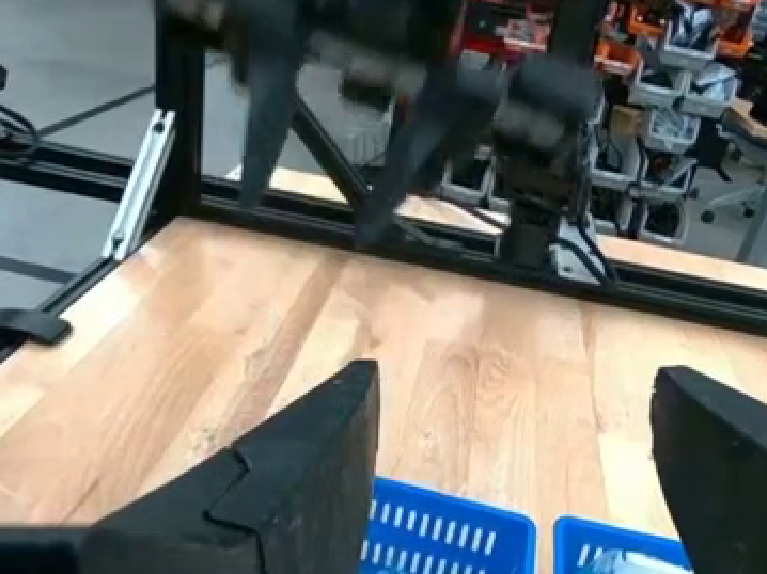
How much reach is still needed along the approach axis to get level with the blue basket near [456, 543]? Measured along the approach axis, the fingertips are short of the blue basket near [456, 543] by 0.189 metres.
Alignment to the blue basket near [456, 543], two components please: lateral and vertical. To line the gripper up with the blue basket near [456, 543], it should move 0.004 metres to the left and 0.203 metres down.
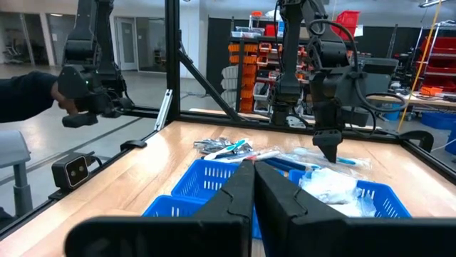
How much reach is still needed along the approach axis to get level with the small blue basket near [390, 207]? Measured along the approach axis, the fingertips are short of the small blue basket near [390, 207] by 0.167 metres.
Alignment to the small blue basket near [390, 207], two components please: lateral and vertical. To line the gripper up with the small blue basket near [390, 207], it should move 0.216 metres to the right and 0.161 metres down.
